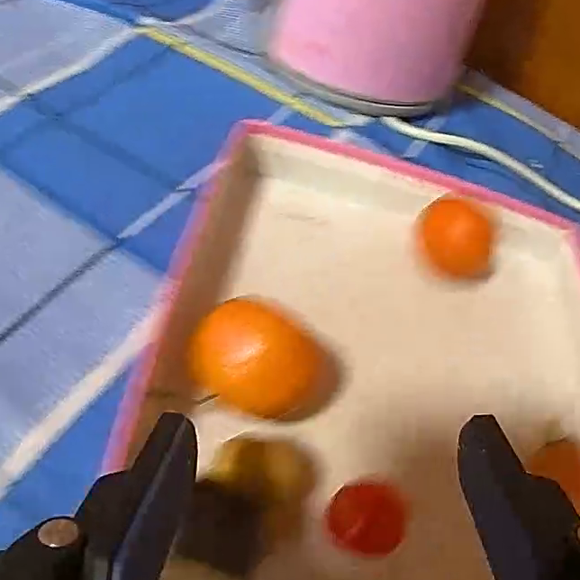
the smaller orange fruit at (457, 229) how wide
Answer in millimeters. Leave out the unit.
38
